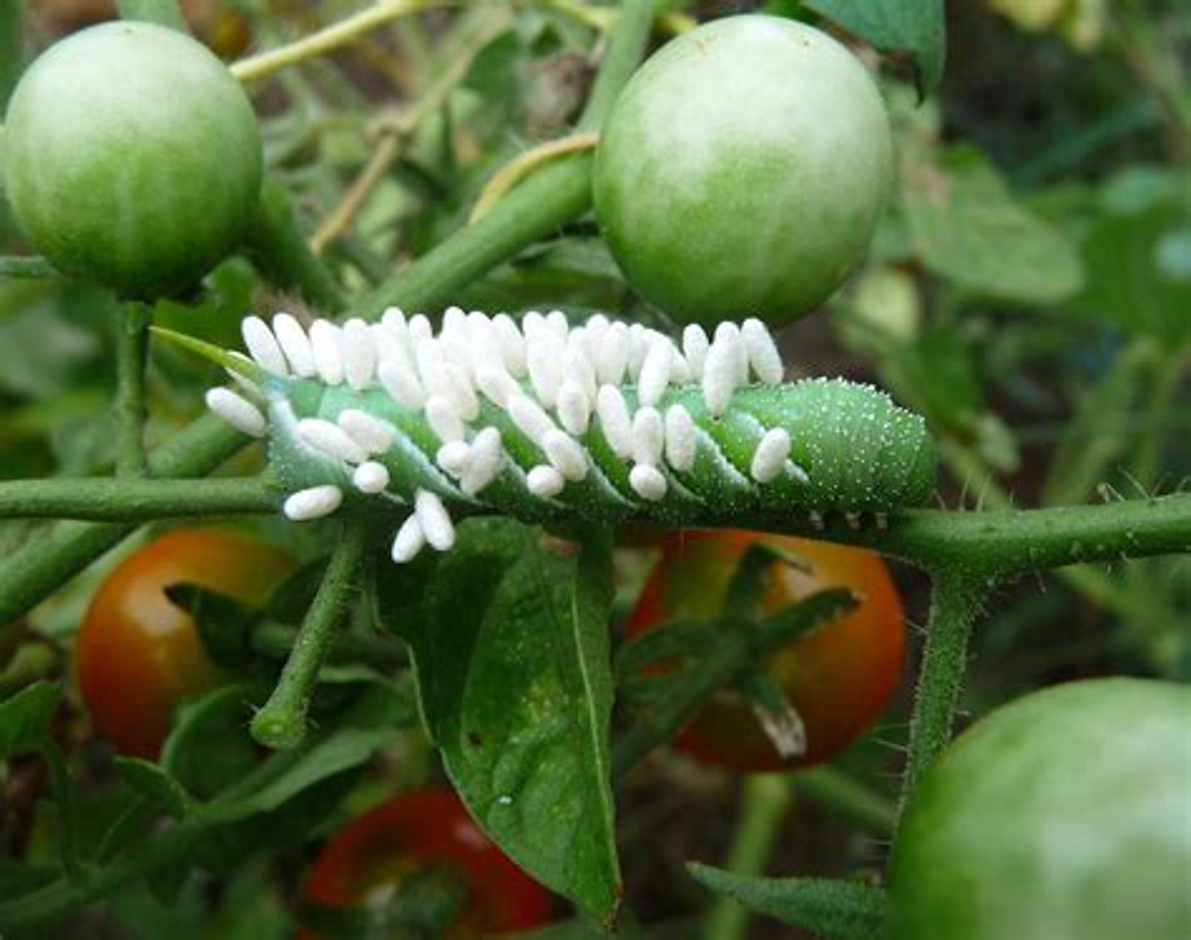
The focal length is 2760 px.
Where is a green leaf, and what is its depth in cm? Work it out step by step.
Pixel: (523, 694)
Edge pixels: (478, 519), (599, 916)
Size in the image = sqrt((599 - 478)**2 + (916 - 519)**2) = 415 px
Physical size ~ 2.8 cm
Distance from the camera = focal length * physical size / size in the image = 2760 * 2.8 / 415 = 18.6 cm
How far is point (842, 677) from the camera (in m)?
0.222
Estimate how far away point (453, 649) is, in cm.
19.1
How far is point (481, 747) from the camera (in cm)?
18.7
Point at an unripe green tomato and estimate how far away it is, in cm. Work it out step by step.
Pixel: (745, 172)
Edge pixels: (662, 307), (825, 33)
Size in the image = sqrt((825 - 662)**2 + (307 - 33)**2) = 319 px
Physical size ~ 2.2 cm
Distance from the camera = focal length * physical size / size in the image = 2760 * 2.2 / 319 = 19.0 cm
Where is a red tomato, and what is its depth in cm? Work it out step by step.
Pixel: (805, 667)
Edge pixels: (659, 564), (883, 707)
Size in the image = sqrt((883 - 659)**2 + (707 - 564)**2) = 266 px
Physical size ~ 2.2 cm
Distance from the camera = focal length * physical size / size in the image = 2760 * 2.2 / 266 = 22.8 cm
